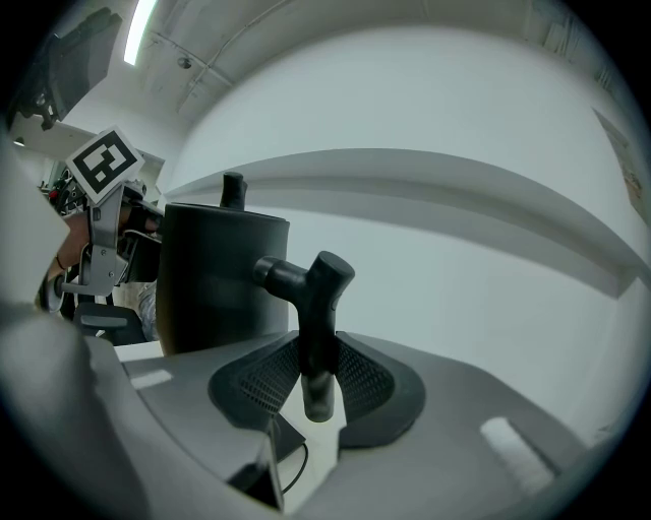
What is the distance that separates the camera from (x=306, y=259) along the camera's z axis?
2.002ft

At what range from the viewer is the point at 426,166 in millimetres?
345

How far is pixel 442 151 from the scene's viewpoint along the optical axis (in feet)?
0.899

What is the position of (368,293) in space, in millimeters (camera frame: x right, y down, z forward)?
(153, 122, 493)

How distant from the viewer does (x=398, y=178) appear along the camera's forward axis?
460 millimetres

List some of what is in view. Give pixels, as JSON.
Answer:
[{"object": "handle", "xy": [316, 336]}]

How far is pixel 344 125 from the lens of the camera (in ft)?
1.304

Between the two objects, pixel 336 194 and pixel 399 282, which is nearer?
pixel 399 282

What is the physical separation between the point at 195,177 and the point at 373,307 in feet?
4.980

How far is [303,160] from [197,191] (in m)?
1.551

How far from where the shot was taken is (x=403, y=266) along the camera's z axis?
17.80 inches

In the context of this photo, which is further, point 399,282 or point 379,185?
point 379,185

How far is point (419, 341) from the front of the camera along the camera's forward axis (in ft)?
1.320

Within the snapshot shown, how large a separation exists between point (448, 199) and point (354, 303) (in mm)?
467

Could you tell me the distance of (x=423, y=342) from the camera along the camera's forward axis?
39.7cm

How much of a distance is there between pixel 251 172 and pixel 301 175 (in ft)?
0.955

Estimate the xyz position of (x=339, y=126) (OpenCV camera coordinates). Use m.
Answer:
(0.053, -0.418, 0.405)

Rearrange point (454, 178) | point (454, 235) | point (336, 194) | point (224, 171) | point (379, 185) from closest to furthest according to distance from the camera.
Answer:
point (454, 178)
point (454, 235)
point (379, 185)
point (336, 194)
point (224, 171)
